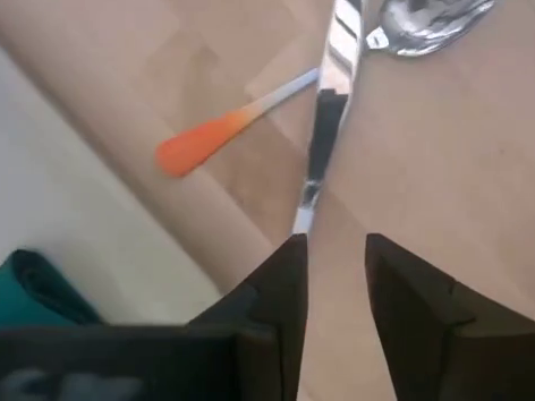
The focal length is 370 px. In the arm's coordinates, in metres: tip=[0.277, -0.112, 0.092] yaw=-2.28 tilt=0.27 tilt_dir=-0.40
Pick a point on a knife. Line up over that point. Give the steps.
Knife: at (319, 141)
Where the gripper would land: (330, 208)
Gap right in the image: about -0.006 m
Gap up in the image: about 0.038 m
Image right, in the arm's axes = (cos(yaw), sin(yaw)) = (cos(-2.28), sin(-2.28)) = (-0.651, -0.759)
Image up, in the arm's axes = (-sin(yaw), cos(yaw)) = (0.759, -0.651)
Move = gap right * image right + gap up * image up = -0.006 * (-0.651, -0.759) + 0.038 * (0.759, -0.651) = (0.033, -0.020) m
New position = tip + move = (0.277, -0.112) + (0.033, -0.020) = (0.310, -0.132) m
Length of the move = sqrt(0.033^2 + (-0.020)^2) = 0.039 m
Lined up before the move (within 0.02 m)? 0.039 >= 0.02, so no
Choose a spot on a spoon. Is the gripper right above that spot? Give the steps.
Spoon: at (212, 138)
Where the gripper would land: (330, 208)
Gap right in the image: about -0.067 m
Gap up in the image: about 0.040 m
Image right, in the arm's axes = (cos(yaw), sin(yaw)) = (cos(-2.28), sin(-2.28)) = (-0.651, -0.759)
Image up, in the arm's axes = (-sin(yaw), cos(yaw)) = (0.759, -0.651)
Move = gap right * image right + gap up * image up = -0.067 * (-0.651, -0.759) + 0.040 * (0.759, -0.651) = (0.074, 0.025) m
New position = tip + move = (0.277, -0.112) + (0.074, 0.025) = (0.351, -0.087) m
Length of the move = sqrt(0.074^2 + 0.025^2) = 0.078 m
Lined up (within 0.02 m)? 0.078 >= 0.02, so no
